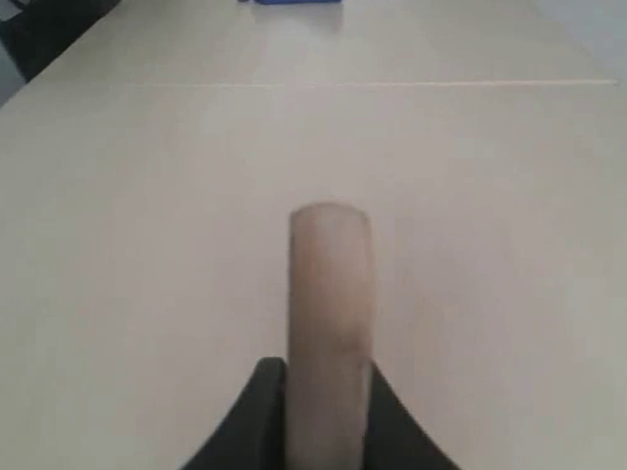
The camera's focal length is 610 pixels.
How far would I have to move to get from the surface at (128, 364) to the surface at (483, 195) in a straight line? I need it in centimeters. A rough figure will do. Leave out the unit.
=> 31
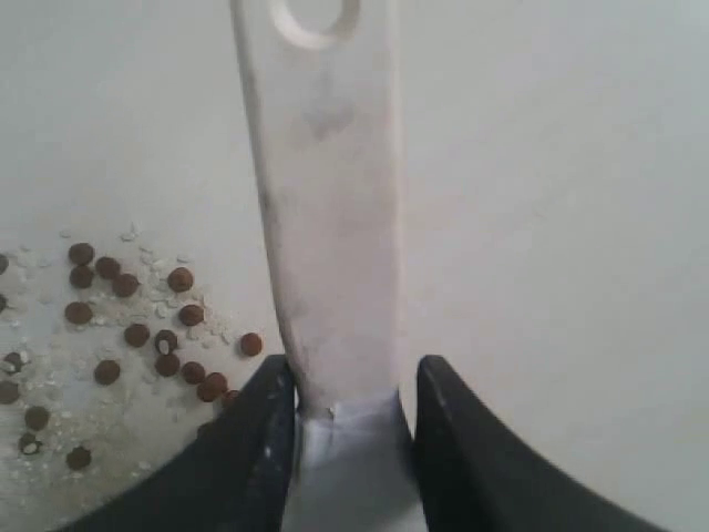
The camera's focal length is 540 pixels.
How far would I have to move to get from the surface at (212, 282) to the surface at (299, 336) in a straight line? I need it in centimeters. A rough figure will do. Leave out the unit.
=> 10
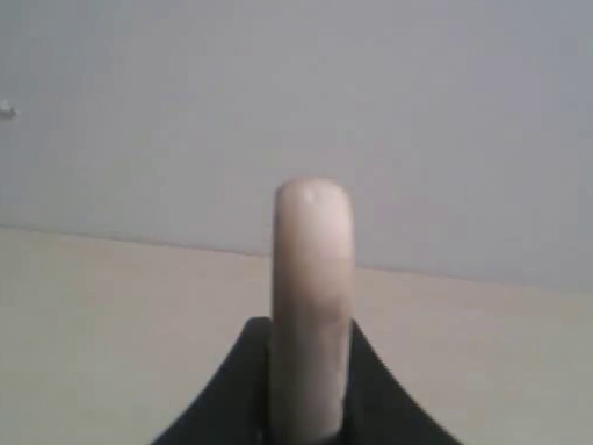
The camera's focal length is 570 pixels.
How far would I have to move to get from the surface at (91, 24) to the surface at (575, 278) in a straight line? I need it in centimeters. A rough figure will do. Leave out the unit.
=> 45
